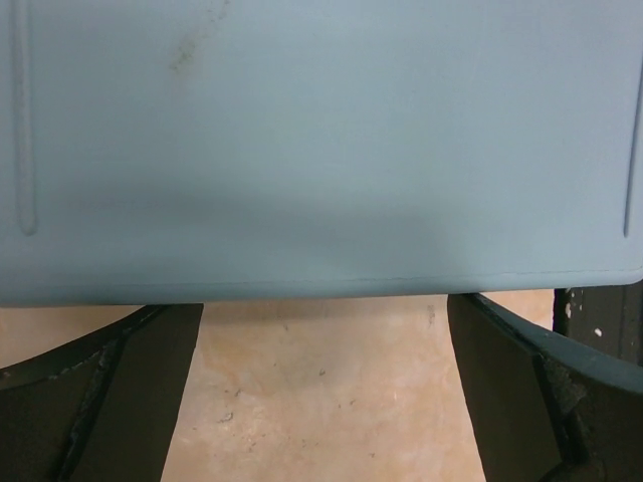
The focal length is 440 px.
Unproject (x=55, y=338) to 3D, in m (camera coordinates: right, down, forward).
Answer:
(-0.103, 0.038, 0.167)

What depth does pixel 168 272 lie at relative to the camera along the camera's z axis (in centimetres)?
10.5

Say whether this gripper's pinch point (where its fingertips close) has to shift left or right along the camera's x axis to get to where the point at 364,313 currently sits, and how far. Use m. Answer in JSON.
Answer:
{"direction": "right", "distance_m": 0.020}

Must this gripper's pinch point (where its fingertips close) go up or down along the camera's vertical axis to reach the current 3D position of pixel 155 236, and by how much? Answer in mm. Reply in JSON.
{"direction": "up", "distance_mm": 20}

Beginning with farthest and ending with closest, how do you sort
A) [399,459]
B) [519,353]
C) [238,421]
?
[399,459]
[238,421]
[519,353]

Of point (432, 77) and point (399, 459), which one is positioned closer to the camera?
point (432, 77)

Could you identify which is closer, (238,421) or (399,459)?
(238,421)

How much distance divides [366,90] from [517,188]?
49 mm

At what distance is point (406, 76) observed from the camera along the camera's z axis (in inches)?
4.28

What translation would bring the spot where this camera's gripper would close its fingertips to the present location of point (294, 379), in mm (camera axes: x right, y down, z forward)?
(-13, 44, 49)

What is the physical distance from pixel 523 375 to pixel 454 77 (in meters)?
0.07

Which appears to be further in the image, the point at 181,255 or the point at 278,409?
the point at 278,409

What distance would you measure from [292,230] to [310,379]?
0.370ft

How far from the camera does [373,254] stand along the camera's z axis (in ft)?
0.37

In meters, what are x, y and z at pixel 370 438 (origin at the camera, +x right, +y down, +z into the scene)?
(0.024, 0.097, 0.212)

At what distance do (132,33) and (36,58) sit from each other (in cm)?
2.1

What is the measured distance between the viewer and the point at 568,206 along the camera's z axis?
0.12 m

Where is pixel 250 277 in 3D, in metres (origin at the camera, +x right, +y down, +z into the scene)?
(-0.018, 0.009, 0.108)

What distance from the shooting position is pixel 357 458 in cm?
21.1

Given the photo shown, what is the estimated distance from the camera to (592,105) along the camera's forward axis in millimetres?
119

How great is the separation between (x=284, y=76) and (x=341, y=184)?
0.03 metres

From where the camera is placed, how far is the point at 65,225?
0.10 meters

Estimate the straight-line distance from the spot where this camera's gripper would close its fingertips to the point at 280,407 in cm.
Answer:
7.6

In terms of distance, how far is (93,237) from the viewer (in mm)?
100

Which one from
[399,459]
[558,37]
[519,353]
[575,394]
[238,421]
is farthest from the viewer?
[399,459]

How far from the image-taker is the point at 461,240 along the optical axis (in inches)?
4.59

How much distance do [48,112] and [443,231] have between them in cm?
9.8
